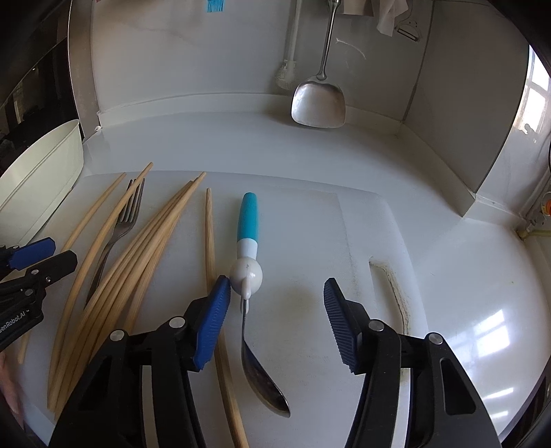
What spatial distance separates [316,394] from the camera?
0.299 ft

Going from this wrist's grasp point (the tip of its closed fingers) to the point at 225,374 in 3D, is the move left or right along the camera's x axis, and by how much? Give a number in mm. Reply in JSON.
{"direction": "left", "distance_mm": 29}

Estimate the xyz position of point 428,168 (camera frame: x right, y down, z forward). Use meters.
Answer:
(0.285, -0.125, 0.309)

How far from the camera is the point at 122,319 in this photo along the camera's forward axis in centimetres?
10.0

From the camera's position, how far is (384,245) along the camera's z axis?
16.6 centimetres

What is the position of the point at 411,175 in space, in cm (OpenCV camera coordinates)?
(21.8, -9.7, 28.5)

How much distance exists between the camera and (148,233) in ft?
0.451

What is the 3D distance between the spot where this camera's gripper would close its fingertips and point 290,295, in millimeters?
8

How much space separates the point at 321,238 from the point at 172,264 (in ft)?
0.371

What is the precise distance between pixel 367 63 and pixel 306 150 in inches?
10.57

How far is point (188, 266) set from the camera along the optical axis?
136 mm

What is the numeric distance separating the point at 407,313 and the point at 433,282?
0.057 m

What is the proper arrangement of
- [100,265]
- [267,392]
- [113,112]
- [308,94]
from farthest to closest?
[113,112], [308,94], [100,265], [267,392]

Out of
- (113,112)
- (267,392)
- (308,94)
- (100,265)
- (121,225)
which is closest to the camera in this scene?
(267,392)

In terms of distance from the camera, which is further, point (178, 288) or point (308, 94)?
point (308, 94)

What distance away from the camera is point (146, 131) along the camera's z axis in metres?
0.304

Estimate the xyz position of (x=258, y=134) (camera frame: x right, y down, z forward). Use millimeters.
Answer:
(-29, -155, 300)

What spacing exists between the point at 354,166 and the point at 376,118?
0.229m

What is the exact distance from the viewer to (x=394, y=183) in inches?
10.05

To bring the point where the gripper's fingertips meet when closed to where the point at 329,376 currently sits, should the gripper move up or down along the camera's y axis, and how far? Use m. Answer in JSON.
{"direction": "down", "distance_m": 0.044}

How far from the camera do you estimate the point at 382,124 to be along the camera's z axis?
387 mm

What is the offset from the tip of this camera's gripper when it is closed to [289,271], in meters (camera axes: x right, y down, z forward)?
(0.007, -0.012, 0.013)

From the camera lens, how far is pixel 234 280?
0.114 metres

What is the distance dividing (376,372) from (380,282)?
0.106 meters

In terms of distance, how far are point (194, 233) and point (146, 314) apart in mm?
71

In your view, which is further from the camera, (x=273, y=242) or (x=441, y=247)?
(x=441, y=247)

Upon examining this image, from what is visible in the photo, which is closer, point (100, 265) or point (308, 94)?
point (100, 265)
